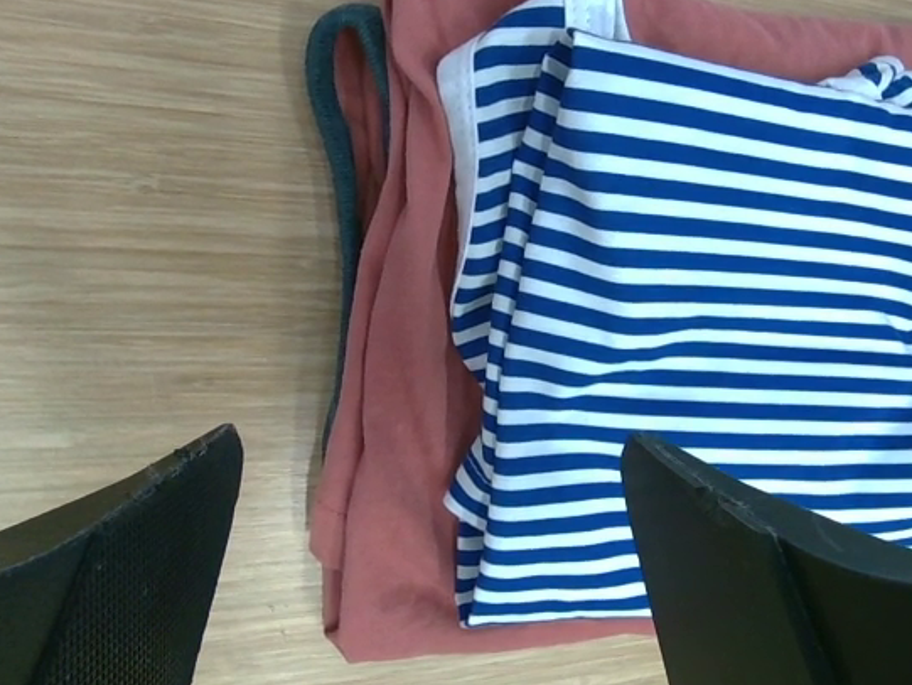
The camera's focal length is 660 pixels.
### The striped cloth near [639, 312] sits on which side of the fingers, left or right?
Right.

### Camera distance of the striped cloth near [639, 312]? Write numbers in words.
One hundred eighty-nine millimetres.

